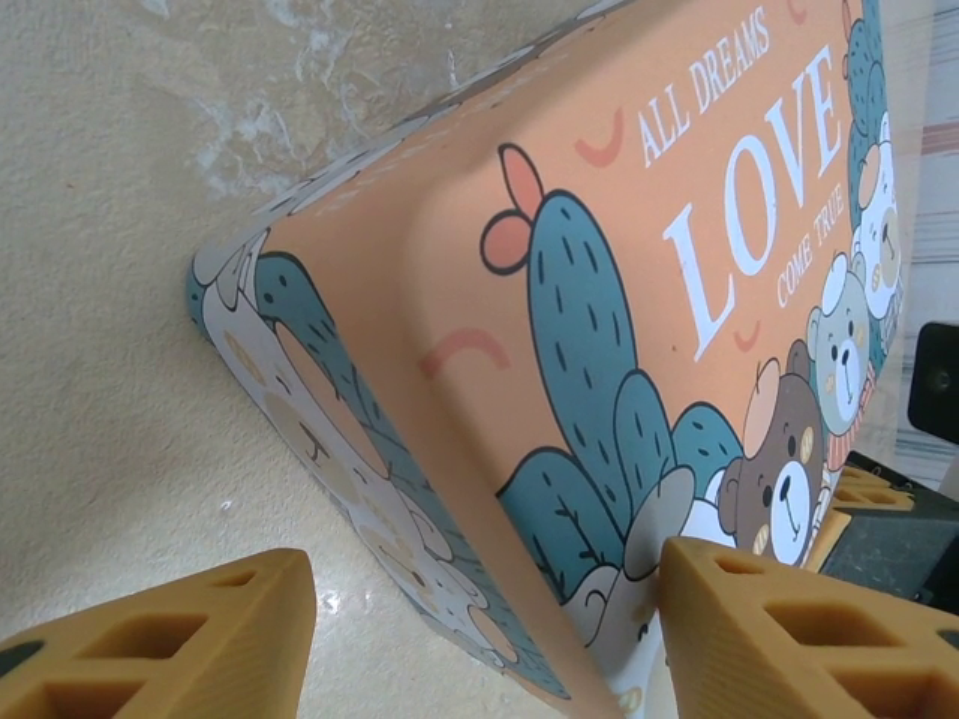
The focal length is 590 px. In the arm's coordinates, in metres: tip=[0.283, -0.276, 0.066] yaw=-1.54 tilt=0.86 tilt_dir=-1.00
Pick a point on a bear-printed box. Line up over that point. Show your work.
Bear-printed box: at (564, 328)
Going straight down, the gripper lands at: (478, 568)
Offset right in the image: about -0.008 m (measured parallel to the ground, though from here the point appears right of the landing spot)
Offset up in the image: about 0.039 m
Image right, in the arm's axes = (cos(yaw), sin(yaw)) = (cos(-1.54), sin(-1.54)) = (0.031, -1.000)
Image up, in the arm's axes = (-sin(yaw), cos(yaw)) = (1.000, 0.031)
Move = offset right * image right + offset up * image up = -0.008 * (0.031, -1.000) + 0.039 * (1.000, 0.031) = (0.039, 0.009) m
Goal = tip + move = (0.283, -0.276) + (0.039, 0.009) = (0.322, -0.267) m
Distance to move = sqrt(0.039^2 + 0.009^2) = 0.040 m
Lined up to begin with (within 0.02 m)? 0.040 >= 0.02, so no
